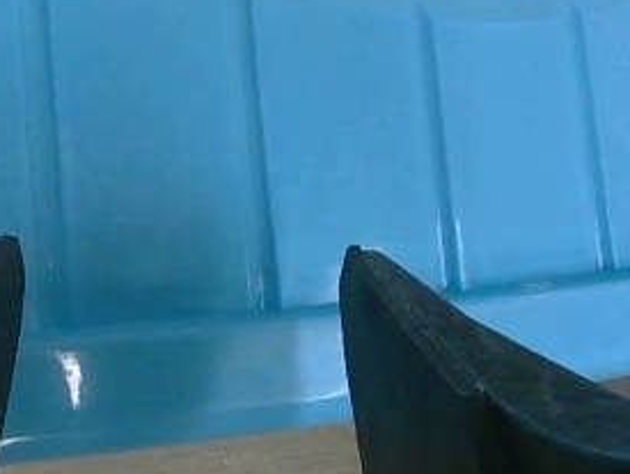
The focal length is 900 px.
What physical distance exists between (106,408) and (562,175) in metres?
0.115

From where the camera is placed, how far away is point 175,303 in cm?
17.0

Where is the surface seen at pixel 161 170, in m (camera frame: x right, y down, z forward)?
(-0.030, -0.013, 0.171)

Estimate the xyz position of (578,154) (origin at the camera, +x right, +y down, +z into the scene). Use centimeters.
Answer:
(6.0, -1.9, 21.4)

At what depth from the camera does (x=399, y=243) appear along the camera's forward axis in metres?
0.193

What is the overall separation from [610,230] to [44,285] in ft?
0.426

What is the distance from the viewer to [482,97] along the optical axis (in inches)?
8.00

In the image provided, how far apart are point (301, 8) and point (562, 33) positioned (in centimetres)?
6.6

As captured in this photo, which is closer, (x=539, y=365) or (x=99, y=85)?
(x=539, y=365)

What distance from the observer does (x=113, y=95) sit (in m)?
0.167

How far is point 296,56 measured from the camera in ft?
0.604

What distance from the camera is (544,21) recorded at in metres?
0.211

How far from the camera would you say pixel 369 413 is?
129mm

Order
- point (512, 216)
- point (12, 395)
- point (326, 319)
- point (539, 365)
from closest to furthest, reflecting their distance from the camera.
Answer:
point (539, 365)
point (12, 395)
point (326, 319)
point (512, 216)

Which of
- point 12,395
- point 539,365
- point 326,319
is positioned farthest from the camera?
point 326,319

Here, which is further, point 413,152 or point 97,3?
point 413,152

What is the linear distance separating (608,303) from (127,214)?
0.360ft

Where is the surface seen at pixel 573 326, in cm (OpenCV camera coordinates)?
(5.5, 1.9, 20.5)

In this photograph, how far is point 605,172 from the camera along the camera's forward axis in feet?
0.713

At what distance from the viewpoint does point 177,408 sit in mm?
165

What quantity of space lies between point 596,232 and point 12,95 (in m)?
0.134

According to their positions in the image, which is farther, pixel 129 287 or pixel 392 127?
pixel 392 127

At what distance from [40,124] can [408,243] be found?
8.0 centimetres
